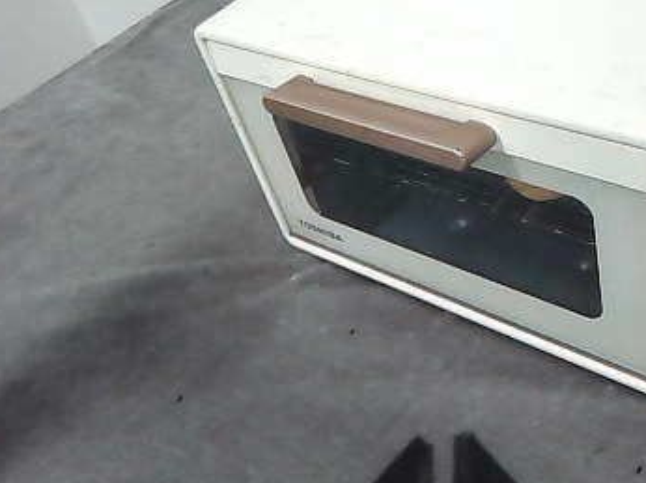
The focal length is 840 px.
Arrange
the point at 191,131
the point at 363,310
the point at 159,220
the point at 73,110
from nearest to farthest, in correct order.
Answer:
the point at 363,310
the point at 159,220
the point at 191,131
the point at 73,110

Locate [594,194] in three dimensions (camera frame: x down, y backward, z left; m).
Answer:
(-0.022, -0.376, -0.124)

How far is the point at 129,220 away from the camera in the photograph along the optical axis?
0.746m

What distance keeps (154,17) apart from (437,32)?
2.245 ft

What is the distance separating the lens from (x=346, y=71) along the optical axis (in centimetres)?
43.9

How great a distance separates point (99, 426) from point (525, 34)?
14.77 inches

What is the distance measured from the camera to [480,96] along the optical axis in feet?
1.265

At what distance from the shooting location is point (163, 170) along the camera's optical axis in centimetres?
79.3

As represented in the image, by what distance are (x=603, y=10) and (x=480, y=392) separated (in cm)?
23.7

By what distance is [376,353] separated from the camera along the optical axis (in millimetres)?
558

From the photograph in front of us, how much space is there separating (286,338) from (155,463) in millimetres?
116

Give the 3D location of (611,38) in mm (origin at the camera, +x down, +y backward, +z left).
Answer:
(-97, -388, -136)

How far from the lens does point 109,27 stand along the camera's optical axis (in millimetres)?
1662

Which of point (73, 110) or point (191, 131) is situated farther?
point (73, 110)

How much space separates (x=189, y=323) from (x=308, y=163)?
0.526 feet

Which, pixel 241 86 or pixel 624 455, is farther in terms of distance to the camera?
pixel 241 86

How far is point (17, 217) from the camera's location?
0.797 m

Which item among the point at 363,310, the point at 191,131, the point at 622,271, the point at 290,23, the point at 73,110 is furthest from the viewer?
the point at 73,110

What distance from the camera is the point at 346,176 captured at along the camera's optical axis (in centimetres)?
53.7

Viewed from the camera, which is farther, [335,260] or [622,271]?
[335,260]

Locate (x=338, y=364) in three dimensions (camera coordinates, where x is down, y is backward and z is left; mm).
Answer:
(82, -561, -10)

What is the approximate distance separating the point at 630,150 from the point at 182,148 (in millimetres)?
539

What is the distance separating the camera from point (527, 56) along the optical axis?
0.397m
